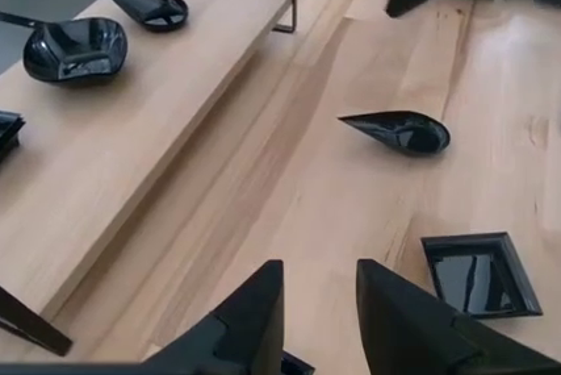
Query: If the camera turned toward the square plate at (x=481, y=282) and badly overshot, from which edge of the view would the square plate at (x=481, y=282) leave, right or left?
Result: Left.
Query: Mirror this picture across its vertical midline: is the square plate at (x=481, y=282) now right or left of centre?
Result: Left.
